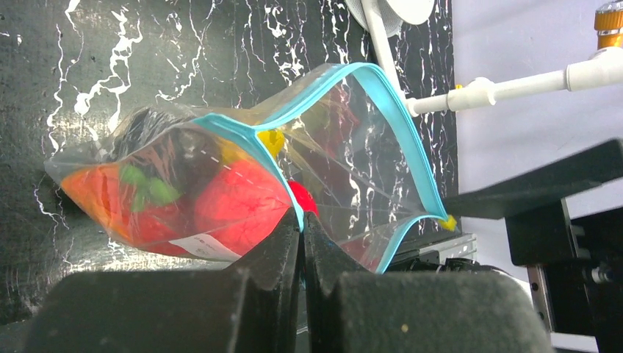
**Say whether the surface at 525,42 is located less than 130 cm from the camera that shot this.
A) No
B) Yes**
B) Yes

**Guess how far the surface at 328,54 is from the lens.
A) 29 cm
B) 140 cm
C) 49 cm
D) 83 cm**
C) 49 cm

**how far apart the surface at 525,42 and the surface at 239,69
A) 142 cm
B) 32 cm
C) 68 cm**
C) 68 cm

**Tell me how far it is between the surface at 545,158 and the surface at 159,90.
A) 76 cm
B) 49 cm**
A) 76 cm

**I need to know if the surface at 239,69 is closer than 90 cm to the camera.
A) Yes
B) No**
A) Yes

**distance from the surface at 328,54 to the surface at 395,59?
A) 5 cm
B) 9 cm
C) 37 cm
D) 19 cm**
D) 19 cm

